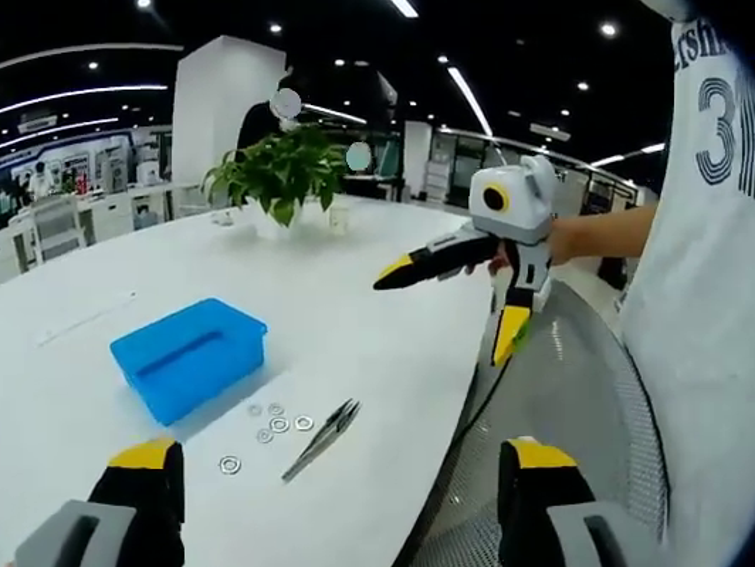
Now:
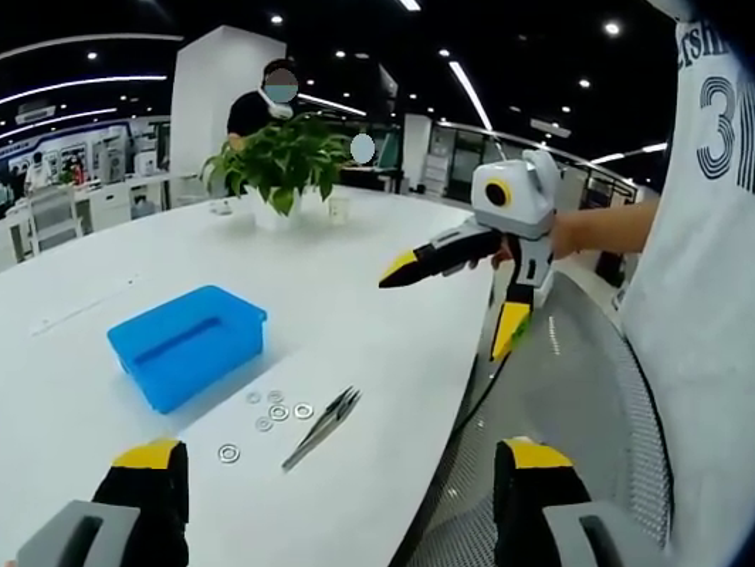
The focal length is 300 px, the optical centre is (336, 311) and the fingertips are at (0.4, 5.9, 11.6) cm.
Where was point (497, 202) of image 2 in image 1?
[495, 207]
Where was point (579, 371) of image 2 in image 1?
[579, 378]
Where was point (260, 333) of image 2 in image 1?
[261, 346]
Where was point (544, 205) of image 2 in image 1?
[542, 210]
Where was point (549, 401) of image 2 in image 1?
[551, 407]
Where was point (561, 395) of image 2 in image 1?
[561, 401]
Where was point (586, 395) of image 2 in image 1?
[587, 401]
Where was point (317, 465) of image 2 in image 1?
[317, 476]
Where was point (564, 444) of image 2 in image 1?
[567, 445]
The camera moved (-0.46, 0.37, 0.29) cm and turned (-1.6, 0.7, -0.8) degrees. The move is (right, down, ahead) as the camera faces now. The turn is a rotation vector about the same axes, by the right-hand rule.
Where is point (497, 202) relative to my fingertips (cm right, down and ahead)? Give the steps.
Match in image 1: (495, 207)
Lens distortion: too large to triangulate
Depth by eye ≈ 22.9 cm
Right of the camera ≈ 14.5 cm
Down from the camera ≈ -9.8 cm
Offset = (right, down, depth) − fingertips = (14.5, -9.8, 22.9) − (0.4, 5.9, 11.6) = (14.1, -15.7, 11.3) cm
Between the fingers? no
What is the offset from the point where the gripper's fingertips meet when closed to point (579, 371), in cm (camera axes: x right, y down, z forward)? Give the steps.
Match in image 1: (579, 378)
Lens distortion: too large to triangulate
Depth by eye ≈ 21.0 cm
Right of the camera ≈ 23.1 cm
Down from the camera ≈ 5.7 cm
Offset = (right, down, depth) − fingertips = (23.1, 5.7, 21.0) − (0.4, 5.9, 11.6) = (22.7, -0.2, 9.4) cm
Between the fingers? no
